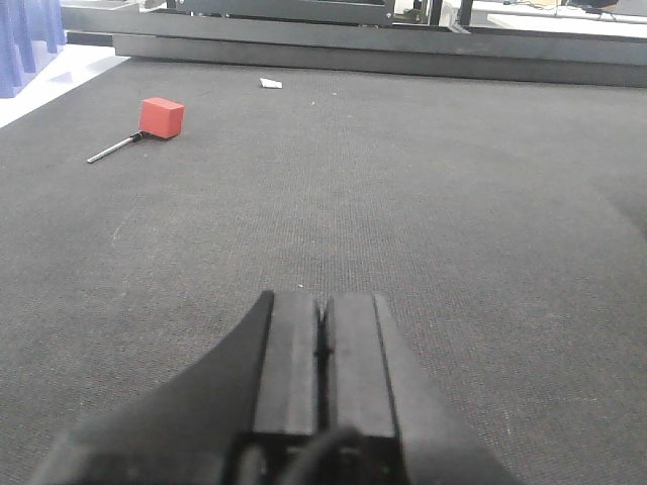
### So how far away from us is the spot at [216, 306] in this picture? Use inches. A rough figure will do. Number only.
12

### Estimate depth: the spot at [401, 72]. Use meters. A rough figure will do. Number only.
0.97

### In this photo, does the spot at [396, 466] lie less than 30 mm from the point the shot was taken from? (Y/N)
N

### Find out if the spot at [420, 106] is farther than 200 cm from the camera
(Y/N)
N

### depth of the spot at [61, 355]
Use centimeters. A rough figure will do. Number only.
27

